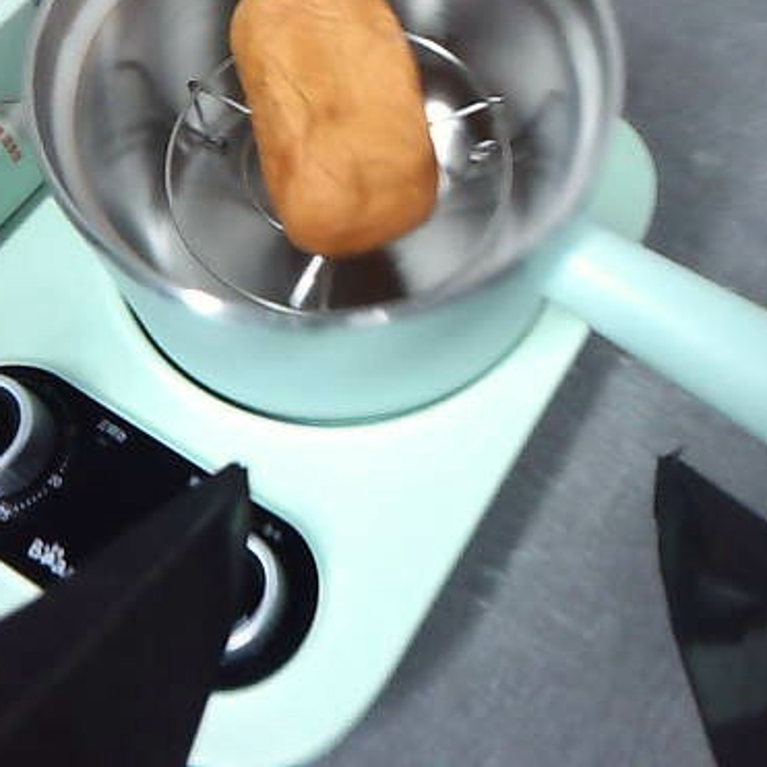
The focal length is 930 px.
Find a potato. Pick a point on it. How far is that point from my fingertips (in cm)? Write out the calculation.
Where the fingertips would meet: pixel (458, 491), depth ≈ 12.3 cm
Potato: pixel (331, 112), depth ≈ 24.5 cm
Ahead = object depth - fingertip depth = 24.5 - 12.3 = 12.2 cm
Right of the fingertips ≈ -3.2 cm
Down from the fingertips ≈ -7.0 cm
Straight-line distance = sqrt(ahead^2 + right^2 + down^2) = sqrt(12.2^2 + (-3.2)^2 + (-7.0)^2) = 14.4 cm
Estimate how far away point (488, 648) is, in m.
0.32
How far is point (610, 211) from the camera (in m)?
0.33
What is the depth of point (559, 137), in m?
0.26
